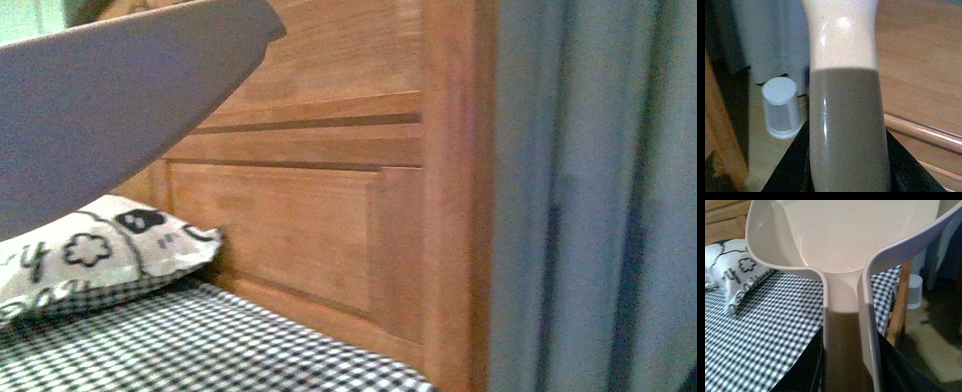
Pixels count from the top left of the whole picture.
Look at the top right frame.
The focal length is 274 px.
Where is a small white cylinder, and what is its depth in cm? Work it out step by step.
Pixel: (782, 106)
Endpoints: (764, 110), (799, 105)
Size in pixels = √((799 - 764)² + (110 - 105)²) = 35 px
Real size ≈ 8.3 cm
Distance = focal length × real size / size in pixels = 274 × 8.3 / 35 = 65.0 cm
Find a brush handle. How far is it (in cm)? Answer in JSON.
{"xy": [839, 39], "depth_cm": 8.7}
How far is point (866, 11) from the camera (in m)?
0.093
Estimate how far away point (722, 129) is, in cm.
53.6
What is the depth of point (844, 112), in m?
0.077
